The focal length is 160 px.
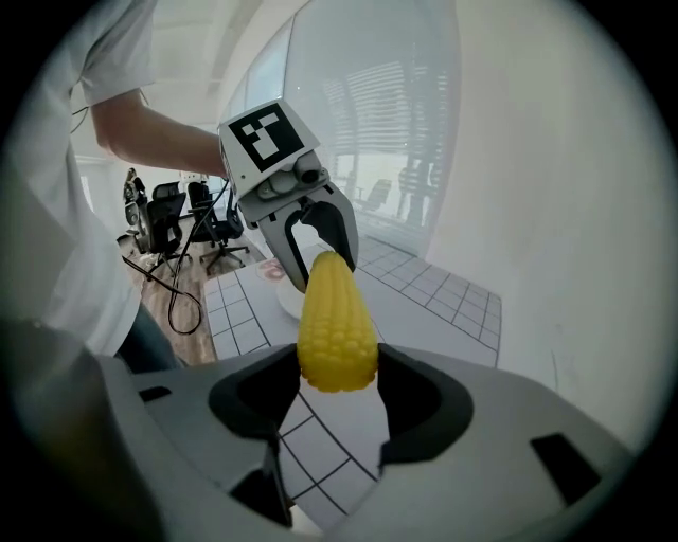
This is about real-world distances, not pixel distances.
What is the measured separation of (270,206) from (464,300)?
45.5 cm

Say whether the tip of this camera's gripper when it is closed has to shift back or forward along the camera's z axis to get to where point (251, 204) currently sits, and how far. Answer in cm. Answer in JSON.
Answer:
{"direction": "forward", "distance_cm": 3.0}

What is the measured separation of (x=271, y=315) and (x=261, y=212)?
215 millimetres

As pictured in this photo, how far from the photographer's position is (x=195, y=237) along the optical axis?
1269 millimetres

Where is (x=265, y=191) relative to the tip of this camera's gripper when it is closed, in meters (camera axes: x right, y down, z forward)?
(-0.063, -0.126, 0.027)

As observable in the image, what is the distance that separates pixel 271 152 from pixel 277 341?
0.260 m

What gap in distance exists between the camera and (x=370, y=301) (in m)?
0.339

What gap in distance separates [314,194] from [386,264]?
36.5cm

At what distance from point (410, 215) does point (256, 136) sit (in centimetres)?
52.9

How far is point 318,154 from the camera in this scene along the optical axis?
28.47 inches

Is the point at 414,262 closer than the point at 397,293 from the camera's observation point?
No

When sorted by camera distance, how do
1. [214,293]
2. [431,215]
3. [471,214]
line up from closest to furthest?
[214,293], [471,214], [431,215]

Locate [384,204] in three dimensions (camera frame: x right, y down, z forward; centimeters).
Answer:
(17.2, -24.6, 57.6)

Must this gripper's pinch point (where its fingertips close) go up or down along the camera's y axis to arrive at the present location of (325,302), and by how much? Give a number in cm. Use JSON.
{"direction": "up", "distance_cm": 3.2}

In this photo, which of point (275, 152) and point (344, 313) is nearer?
point (344, 313)

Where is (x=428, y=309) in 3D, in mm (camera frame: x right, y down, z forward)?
(196, 91, 318)

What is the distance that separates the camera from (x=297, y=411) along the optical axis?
0.513ft

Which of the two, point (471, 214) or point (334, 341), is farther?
point (471, 214)

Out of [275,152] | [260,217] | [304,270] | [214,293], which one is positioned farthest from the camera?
[214,293]

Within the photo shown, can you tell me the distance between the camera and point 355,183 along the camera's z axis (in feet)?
2.084

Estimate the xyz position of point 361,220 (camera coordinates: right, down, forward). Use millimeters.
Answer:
(99, -211, 680)

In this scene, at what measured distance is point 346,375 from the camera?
74mm

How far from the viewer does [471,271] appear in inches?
15.81

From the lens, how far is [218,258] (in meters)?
1.584

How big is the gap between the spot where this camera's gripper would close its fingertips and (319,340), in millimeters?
30

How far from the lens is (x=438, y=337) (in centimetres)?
25.6

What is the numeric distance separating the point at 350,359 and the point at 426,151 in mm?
586
